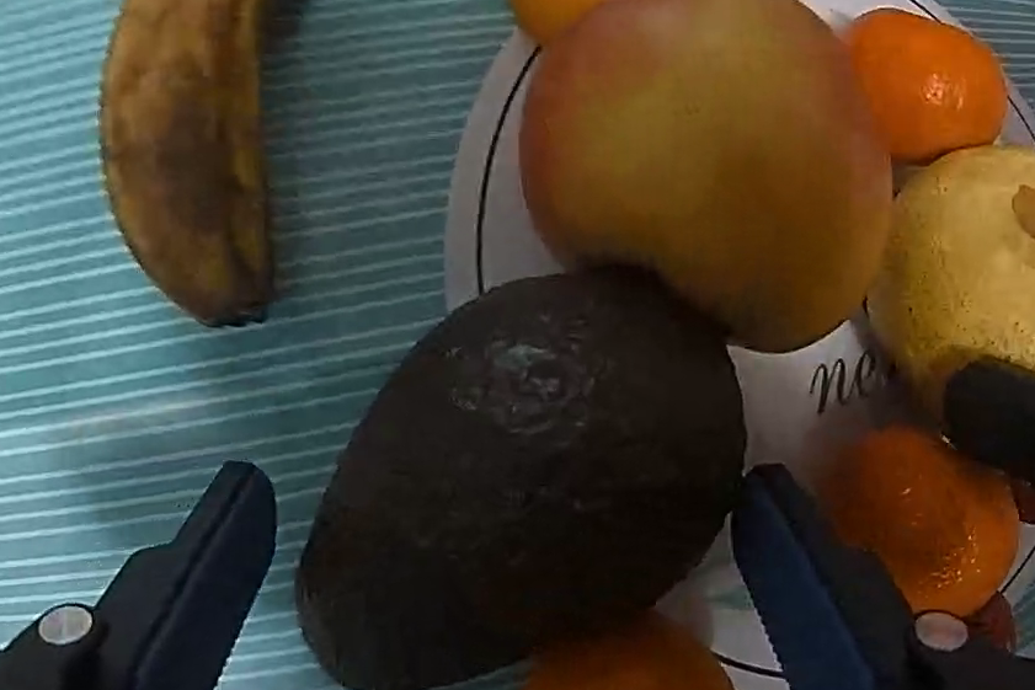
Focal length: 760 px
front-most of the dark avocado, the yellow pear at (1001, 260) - The dark avocado.
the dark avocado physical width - 2.7 inches.
